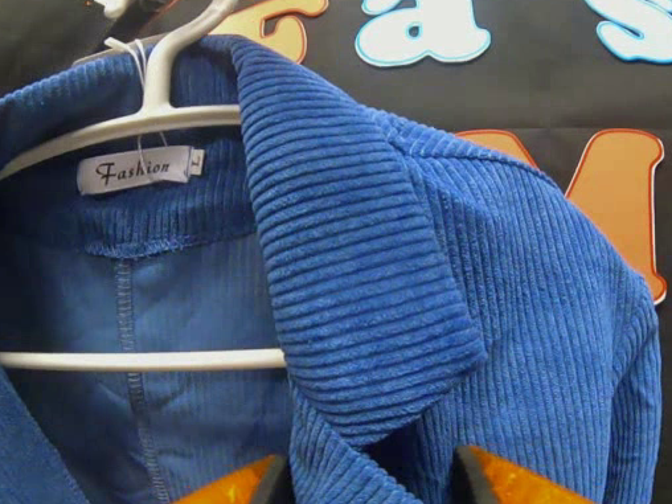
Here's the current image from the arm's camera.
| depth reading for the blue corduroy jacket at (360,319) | 103 mm |
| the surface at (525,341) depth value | 132 mm |
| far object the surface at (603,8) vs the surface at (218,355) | the surface at (603,8) |
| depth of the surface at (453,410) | 126 mm |
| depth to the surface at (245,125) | 119 mm |
